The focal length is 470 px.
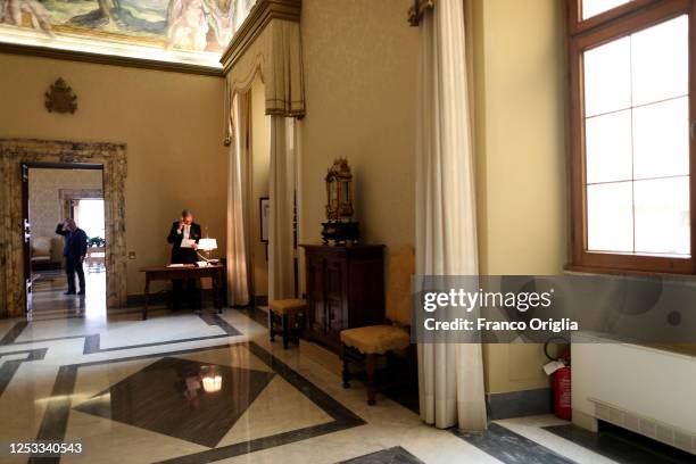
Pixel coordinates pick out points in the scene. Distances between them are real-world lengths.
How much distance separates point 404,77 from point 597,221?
2126 millimetres

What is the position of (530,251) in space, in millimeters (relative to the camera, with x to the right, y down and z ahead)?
(1428, 156, 3713)

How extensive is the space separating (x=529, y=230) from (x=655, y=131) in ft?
3.49

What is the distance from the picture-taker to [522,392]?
3660mm

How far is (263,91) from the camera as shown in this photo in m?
9.31

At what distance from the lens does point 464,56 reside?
138 inches

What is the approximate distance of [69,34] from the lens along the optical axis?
8859 mm

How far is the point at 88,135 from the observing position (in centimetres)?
898

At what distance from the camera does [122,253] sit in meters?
9.21

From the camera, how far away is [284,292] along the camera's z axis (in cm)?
670

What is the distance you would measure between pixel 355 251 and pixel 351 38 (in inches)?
99.6

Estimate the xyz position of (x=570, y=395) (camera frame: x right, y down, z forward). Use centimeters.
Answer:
(167, 122, 356)

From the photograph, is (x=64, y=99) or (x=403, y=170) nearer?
(x=403, y=170)

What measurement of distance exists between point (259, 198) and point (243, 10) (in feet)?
11.4

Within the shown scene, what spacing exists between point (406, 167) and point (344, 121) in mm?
1458

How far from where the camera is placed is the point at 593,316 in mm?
3613

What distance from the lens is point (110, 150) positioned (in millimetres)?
9102

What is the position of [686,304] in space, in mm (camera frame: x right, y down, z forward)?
(2171, 463, 3045)

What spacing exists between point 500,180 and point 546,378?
5.29 feet

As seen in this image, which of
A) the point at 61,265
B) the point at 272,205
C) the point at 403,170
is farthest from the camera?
the point at 61,265

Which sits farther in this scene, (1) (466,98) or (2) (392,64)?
(2) (392,64)

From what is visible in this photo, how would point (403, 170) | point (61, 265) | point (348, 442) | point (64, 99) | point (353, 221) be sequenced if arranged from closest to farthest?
point (348, 442) → point (403, 170) → point (353, 221) → point (64, 99) → point (61, 265)

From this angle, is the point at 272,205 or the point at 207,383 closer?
the point at 207,383
